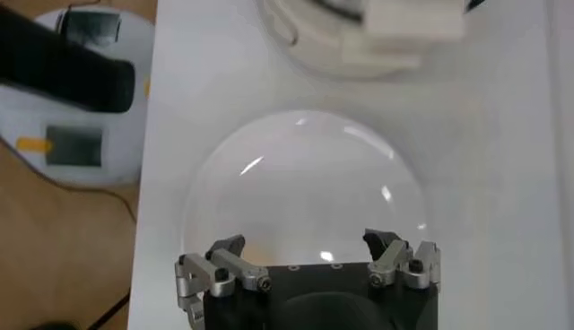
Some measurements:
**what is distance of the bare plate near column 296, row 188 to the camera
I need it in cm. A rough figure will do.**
Its depth is about 40 cm.

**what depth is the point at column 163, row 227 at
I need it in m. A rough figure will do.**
Roughly 0.39 m.

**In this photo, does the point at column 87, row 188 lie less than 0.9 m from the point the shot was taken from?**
no

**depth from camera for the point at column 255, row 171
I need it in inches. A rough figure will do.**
16 in from the camera.

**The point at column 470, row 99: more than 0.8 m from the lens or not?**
no

